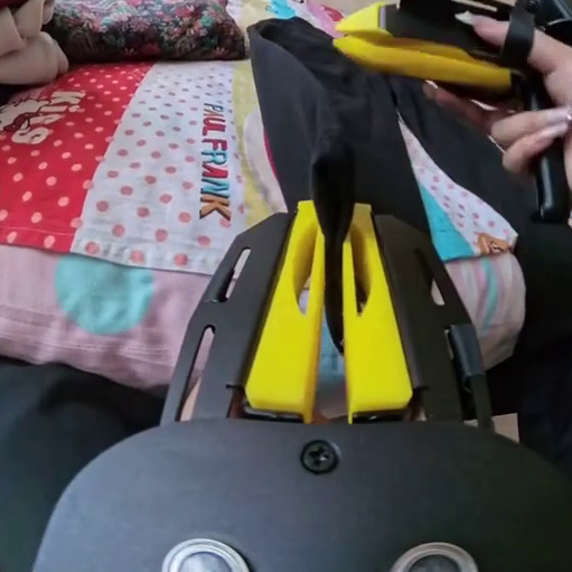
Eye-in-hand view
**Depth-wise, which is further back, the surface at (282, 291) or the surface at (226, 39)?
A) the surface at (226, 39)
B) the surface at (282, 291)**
A) the surface at (226, 39)

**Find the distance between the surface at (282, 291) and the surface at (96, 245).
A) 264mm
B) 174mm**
B) 174mm

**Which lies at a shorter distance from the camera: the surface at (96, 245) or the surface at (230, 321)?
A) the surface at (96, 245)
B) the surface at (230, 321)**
B) the surface at (230, 321)

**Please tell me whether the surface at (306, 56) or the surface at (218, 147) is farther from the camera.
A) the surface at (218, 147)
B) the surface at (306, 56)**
B) the surface at (306, 56)

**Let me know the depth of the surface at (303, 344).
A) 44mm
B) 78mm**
B) 78mm

